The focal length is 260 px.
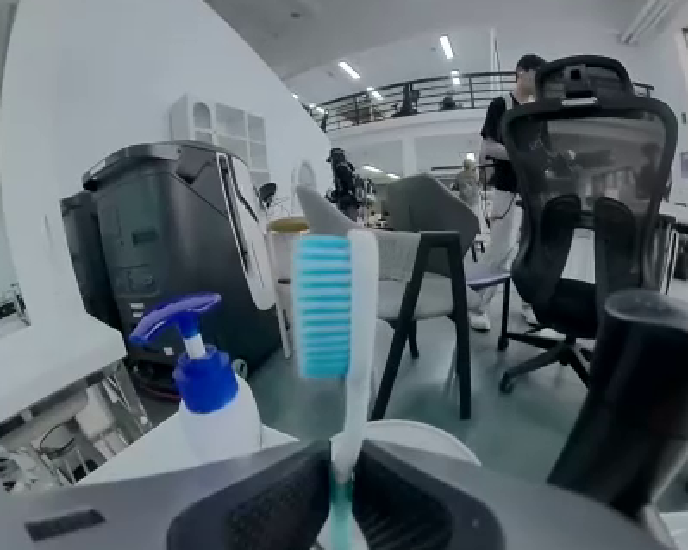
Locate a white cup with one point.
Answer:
[423,437]

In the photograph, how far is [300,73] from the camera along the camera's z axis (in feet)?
16.510

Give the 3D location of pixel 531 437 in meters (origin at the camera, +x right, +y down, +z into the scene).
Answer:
(0.618, 0.504, 0.631)

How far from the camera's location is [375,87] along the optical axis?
5353 mm

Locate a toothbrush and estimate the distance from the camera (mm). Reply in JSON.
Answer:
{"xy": [338, 312], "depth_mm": 80}

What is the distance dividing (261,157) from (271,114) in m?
0.697

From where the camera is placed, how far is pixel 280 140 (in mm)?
3026

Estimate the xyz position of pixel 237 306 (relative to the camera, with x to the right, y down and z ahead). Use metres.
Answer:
(-0.467, 0.128, 1.080)

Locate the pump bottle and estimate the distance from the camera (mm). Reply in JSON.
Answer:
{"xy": [199, 390], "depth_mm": 106}

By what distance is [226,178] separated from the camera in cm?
105.3

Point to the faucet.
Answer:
[662, 380]

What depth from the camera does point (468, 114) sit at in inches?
178.85

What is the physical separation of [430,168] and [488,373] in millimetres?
5311

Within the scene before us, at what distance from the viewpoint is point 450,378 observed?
1.006 metres

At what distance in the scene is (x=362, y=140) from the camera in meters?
5.505

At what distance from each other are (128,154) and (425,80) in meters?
5.972

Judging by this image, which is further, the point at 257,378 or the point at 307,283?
the point at 257,378

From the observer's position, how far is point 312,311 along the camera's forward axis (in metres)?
0.080

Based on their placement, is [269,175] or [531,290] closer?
[531,290]

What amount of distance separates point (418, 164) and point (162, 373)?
5.812 m

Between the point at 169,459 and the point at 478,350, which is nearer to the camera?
the point at 169,459
